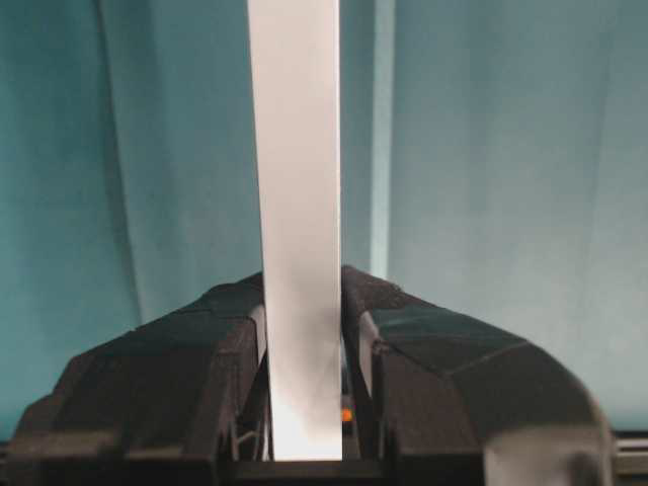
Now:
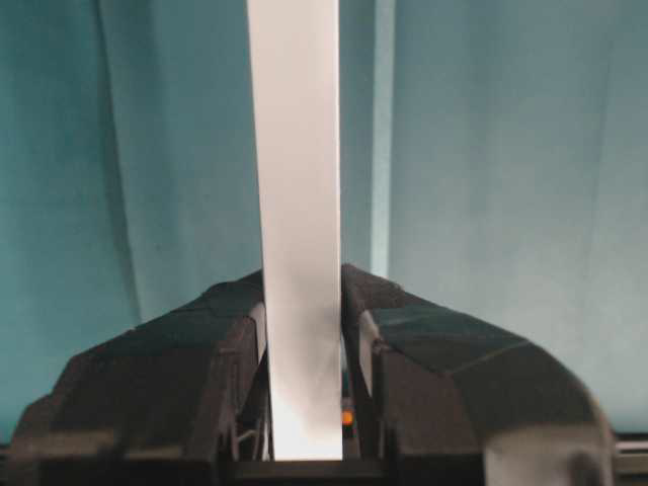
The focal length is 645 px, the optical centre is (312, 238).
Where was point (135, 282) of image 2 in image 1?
[135, 282]
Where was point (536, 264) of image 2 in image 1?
[534, 264]
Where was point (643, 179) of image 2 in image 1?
[641, 179]
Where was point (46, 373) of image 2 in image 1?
[45, 372]
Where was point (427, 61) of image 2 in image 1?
[427, 61]
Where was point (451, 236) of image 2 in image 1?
[450, 236]
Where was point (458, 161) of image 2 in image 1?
[457, 161]
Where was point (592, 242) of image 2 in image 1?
[591, 242]
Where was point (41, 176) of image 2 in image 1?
[41, 176]
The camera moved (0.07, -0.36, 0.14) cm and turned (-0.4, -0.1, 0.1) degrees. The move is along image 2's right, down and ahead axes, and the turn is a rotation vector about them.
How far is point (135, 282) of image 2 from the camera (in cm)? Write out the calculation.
Match in image 1: (135, 282)
Lens distortion: small
Without the rotation = (135, 282) rotated by (0.4, 0.1, -0.1) degrees = (136, 278)
Shift in y = 278 - 282 = -4 px, too small to triangulate
Depth ≈ 50.7 cm
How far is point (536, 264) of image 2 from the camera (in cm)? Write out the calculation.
Match in image 1: (534, 264)
Lens distortion: small
Without the rotation = (534, 264) rotated by (0.4, 0.1, -0.1) degrees = (535, 259)
Shift in y = 259 - 264 = -5 px, too small to triangulate
Depth ≈ 47.9 cm
